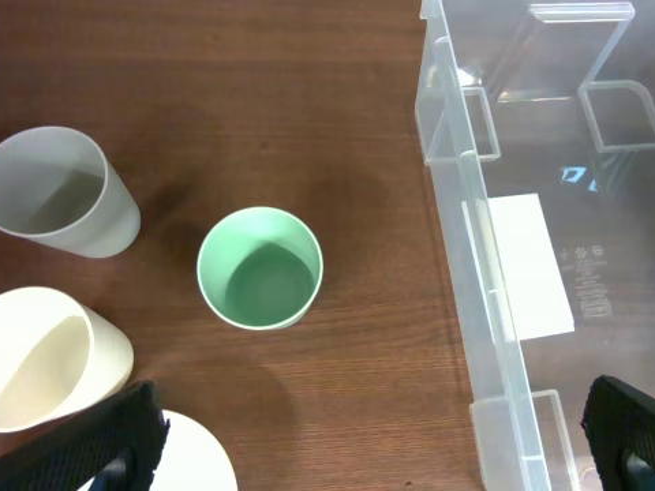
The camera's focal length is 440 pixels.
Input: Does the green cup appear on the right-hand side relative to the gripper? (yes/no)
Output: no
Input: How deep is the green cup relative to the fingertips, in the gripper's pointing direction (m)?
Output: about 0.23 metres
